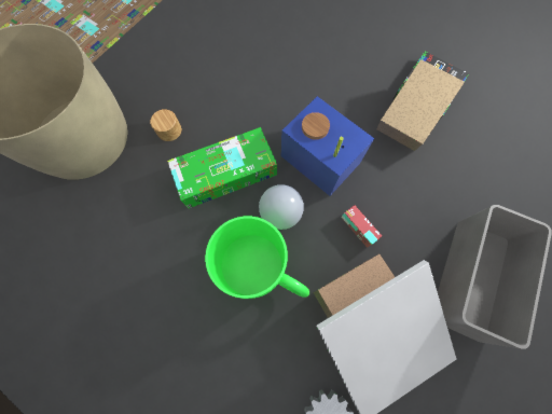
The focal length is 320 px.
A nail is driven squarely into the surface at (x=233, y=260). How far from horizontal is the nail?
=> Around 90 deg
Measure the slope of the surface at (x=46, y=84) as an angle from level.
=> Around 84 deg
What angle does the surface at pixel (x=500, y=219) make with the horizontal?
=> Around 90 deg
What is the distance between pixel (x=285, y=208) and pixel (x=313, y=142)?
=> Around 8.7 cm
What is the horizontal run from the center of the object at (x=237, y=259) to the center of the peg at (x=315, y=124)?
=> Around 17.8 cm
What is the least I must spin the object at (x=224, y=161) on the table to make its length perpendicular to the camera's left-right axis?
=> Around 68 deg
